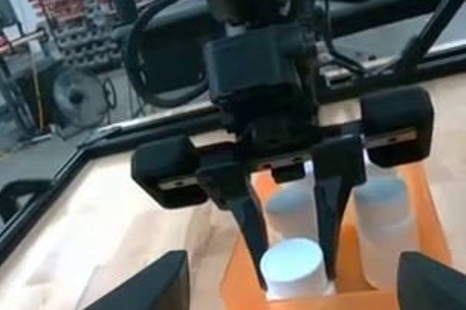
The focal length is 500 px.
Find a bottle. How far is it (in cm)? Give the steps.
Location: (384, 205)
Edges: (357, 236), (416, 228)
Span in the image = sqrt((416 - 357)^2 + (236 - 228)^2) = 60 px
Physical span ≈ 3.8 cm
Distance from the camera = focal length * physical span / span in the image = 500 * 3.8 / 60 = 31.7 cm
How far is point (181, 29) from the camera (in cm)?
106.4
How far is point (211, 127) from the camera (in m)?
0.776
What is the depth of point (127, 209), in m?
0.591
